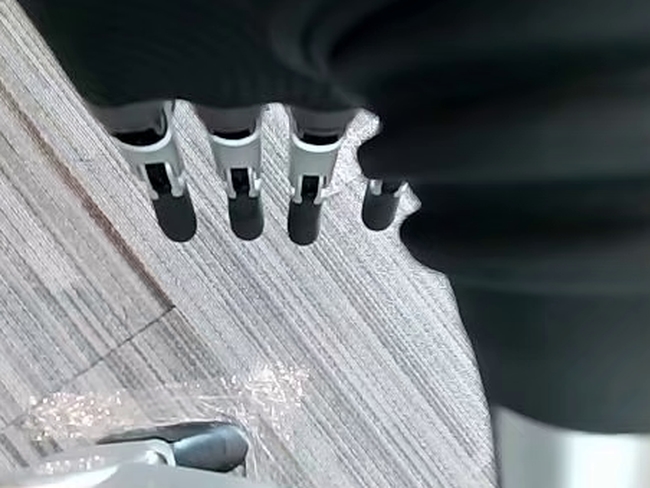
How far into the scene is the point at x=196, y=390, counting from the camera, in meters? 0.546 meters
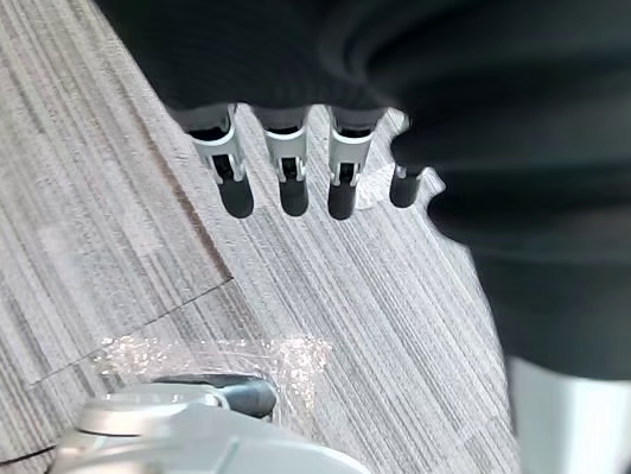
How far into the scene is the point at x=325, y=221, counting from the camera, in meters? 0.643 meters
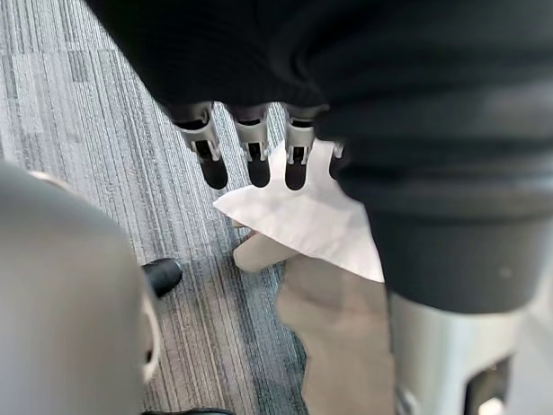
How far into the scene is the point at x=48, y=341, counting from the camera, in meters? 0.140 meters
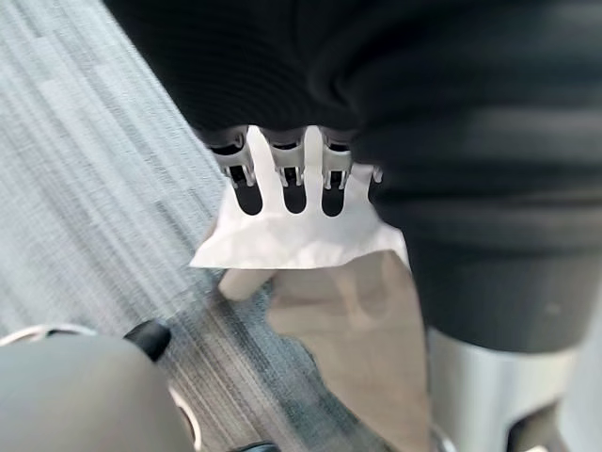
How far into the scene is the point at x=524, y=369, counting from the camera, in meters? 0.062 meters
